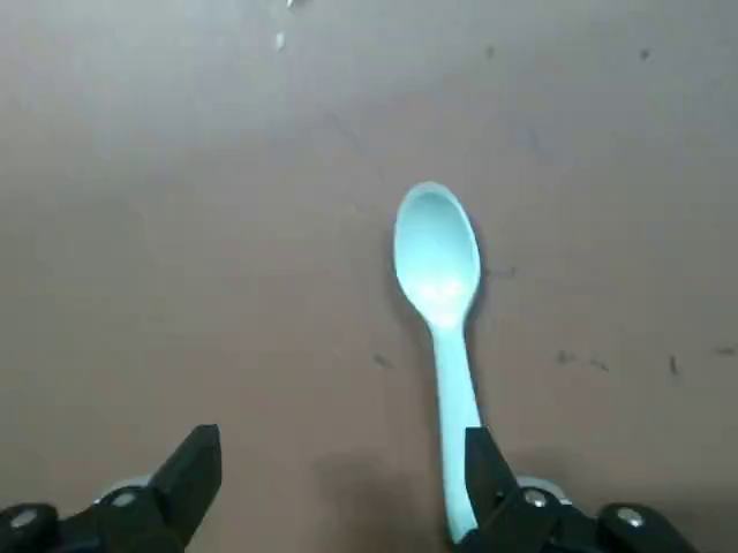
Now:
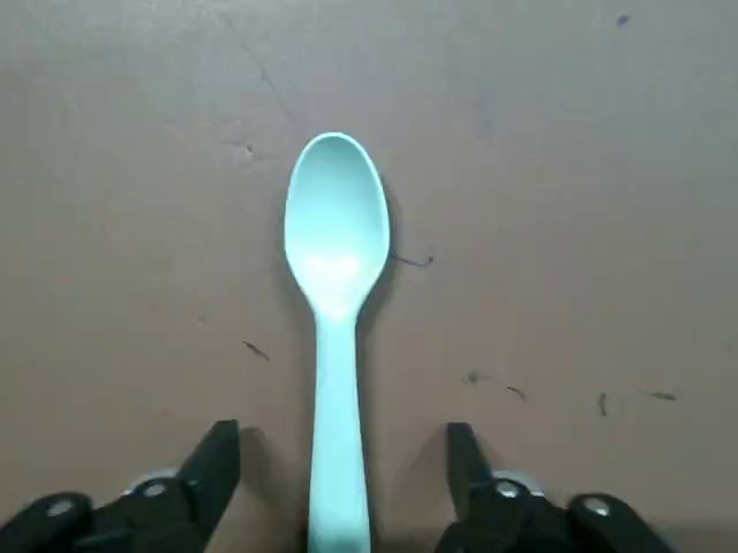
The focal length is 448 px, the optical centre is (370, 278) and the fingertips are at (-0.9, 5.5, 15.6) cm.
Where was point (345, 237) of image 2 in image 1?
[445, 264]
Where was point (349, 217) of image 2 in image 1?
[446, 249]
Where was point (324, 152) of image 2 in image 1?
[421, 204]
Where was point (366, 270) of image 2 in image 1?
[464, 286]
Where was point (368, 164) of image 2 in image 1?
[457, 205]
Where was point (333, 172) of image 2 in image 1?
[430, 217]
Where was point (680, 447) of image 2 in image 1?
out of view
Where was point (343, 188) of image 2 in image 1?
[438, 228]
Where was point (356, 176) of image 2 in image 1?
[448, 217]
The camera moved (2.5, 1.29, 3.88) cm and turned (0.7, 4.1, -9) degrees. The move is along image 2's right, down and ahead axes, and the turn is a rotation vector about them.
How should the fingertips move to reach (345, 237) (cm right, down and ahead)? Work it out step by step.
Same point in image 1: (445, 264)
Lens distortion: small
With the camera's turn undone = (445, 264) rotated by (-0.7, -4.1, 9) degrees = (413, 279)
Shift in x = 413 − 345 = 68 px
Pixels from centre = 413 − 370 = 43 px
Depth = (focal length × move right − pixels from centre × move ahead) ÷ shift = (448 × 2.5 − 43 × 3.88) ÷ 68 = (1120 − 166.84) ÷ 68 = 953.16 ÷ 68 = 14.0 cm
Right of the camera = (x − centre x) × depth ÷ focal length = (345 − 370) × 14.0 ÷ 448 = -0.8 cm
Down from the camera = (y − centre y) × depth ÷ focal length = (237 − 278) × 14.0 ÷ 448 = -1.3 cm
From the fingertips = (right, down, depth) − fingertips = (-0.8, -1.3, 14.0) − (-0.9, 5.5, 15.6) = (0.1, -6.8, -1.6) cm
Would closing now pinch that exact spot? no
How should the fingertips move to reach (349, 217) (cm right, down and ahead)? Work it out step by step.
Same point in image 1: (446, 249)
Lens distortion: small
With the camera's turn undone = (446, 249) rotated by (-0.7, -4.1, 9) degrees = (417, 264)
Shift in x = 417 − 349 = 68 px
Pixels from centre = 417 − 370 = 47 px
Depth = (focal length × move right − pixels from centre × move ahead) ÷ shift = (448 × 2.5 − 47 × 3.88) ÷ 68 = (1120 − 182.36) ÷ 68 = 937.64 ÷ 68 = 13.8 cm
Right of the camera = (x − centre x) × depth ÷ focal length = (349 − 370) × 13.8 ÷ 448 = -0.6 cm
Down from the camera = (y − centre y) × depth ÷ focal length = (217 − 278) × 13.8 ÷ 448 = -1.9 cm
From the fingertips = (right, down, depth) − fingertips = (-0.6, -1.9, 13.8) − (-0.9, 5.5, 15.6) = (0.3, -7.4, -1.8) cm
Would closing now pinch that exact spot? no
